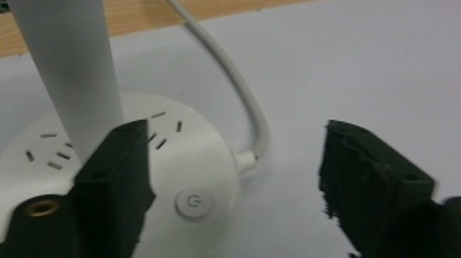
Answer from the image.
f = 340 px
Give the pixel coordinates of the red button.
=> not in the image
